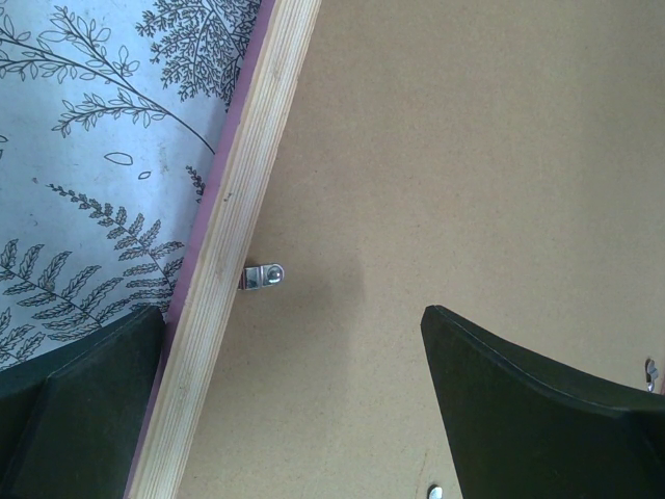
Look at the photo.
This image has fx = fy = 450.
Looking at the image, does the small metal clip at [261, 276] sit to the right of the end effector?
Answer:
No.
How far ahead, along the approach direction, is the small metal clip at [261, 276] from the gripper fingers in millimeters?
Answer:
16mm.
